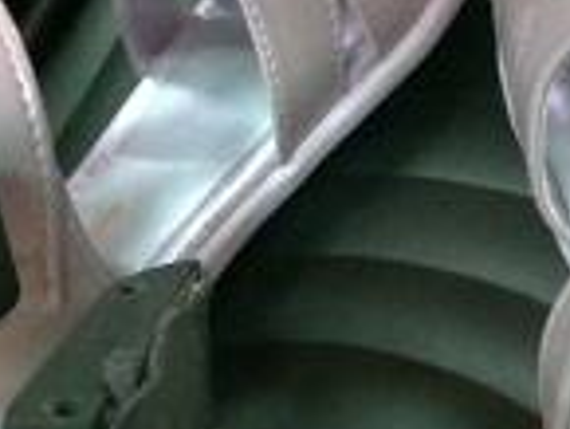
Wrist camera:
**What's the camera depth reading for the spot at (123, 340)? (in millimeters) No need to be exact. Tell me briefly.**
84 mm, roughly.

**Tell me the distance from the camera to the spot at (532, 324). (in millimeters) No need to be exact. Answer in a sentence.**
That's 152 mm.

**Distance, the spot at (202, 120) to the spot at (123, 340)? (in millimeters) No need to be exact. Tell me briefly.**
Looks like 100 mm.

**How far apart are the spot at (135, 100) and the spot at (33, 33) in real space, point to point? (in millimeters) No need to be exact. Answer in a sentence.**
The distance is about 60 mm.

**Quick check: how far is the spot at (214, 230) from the spot at (520, 218)? (in millimeters) No need to be exact. Tell me briefly.**
Estimated: 58 mm.

**Is the spot at (135, 100) at less than 270 mm from the camera? Return a boolean.**
True

**Where along the depth axis is the spot at (520, 218), counting from the camera? (in millimeters) No need to be exact. Tell me briefly.**
About 161 mm from the camera.

**the spot at (202, 120) or the spot at (33, 33) nearer to camera
Answer in a sentence.**
The spot at (202, 120) is in front.

